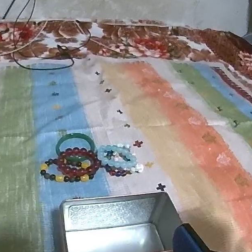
Query: Of the surface at (12, 79) and the surface at (139, 206), which is a longer way from the camera?
Result: surface at (12, 79)
Query: Is the surface at (79, 224) set back farther from the camera than the surface at (163, 17)?
Result: No
Query: Depth check: is the surface at (87, 101) in front of the surface at (141, 27) from the camera's point of view?
Result: Yes
Query: What's the distance to the surface at (143, 214) from the camera position (metres)? No need to be exact.
Result: 0.33
Query: What's the straight distance from the surface at (139, 206) over to the surface at (79, 224) (metres)? No need to be exact.
Result: 0.08
Query: Judging from the image, how far is the surface at (163, 17) from the surface at (87, 101) (metres)? No need to be exact.
Result: 0.80
